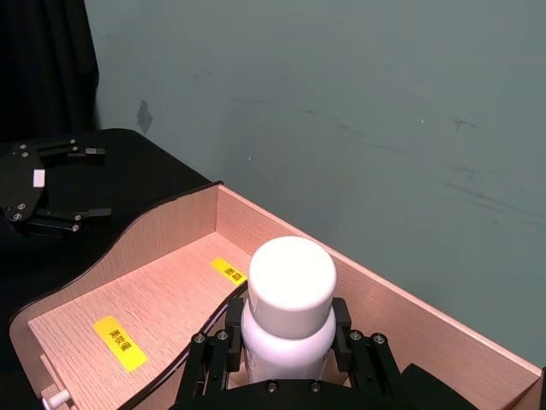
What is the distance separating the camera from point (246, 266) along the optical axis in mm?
308

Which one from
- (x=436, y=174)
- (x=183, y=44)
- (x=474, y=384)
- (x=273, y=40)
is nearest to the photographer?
(x=474, y=384)

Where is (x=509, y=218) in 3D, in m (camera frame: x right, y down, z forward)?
(0.219, 0.012, 0.305)

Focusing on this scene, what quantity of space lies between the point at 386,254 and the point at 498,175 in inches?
6.01

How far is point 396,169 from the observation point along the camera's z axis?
368 millimetres

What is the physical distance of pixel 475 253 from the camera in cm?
33.5

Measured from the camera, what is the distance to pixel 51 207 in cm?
48.0

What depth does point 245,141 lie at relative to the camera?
0.53 meters

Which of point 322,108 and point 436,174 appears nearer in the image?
point 436,174

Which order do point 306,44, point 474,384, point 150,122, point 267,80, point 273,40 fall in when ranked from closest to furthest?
point 474,384 → point 306,44 → point 273,40 → point 267,80 → point 150,122

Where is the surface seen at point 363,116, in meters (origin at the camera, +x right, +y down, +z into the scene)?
(0.104, -0.099, 0.375)

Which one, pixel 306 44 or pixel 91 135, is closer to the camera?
pixel 306 44

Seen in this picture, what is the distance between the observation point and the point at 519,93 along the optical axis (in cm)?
27.3

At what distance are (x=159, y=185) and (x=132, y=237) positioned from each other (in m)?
0.33

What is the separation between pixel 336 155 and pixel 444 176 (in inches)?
5.01

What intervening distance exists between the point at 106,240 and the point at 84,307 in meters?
0.21

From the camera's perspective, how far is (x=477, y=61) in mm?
286

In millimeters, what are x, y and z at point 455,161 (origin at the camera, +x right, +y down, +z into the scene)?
(179, -43, 322)

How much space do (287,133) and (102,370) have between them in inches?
13.64

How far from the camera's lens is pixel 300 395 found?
0.10 metres

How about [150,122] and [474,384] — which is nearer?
[474,384]

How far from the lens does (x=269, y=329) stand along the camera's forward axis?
0.13 metres

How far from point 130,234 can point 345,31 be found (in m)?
0.30
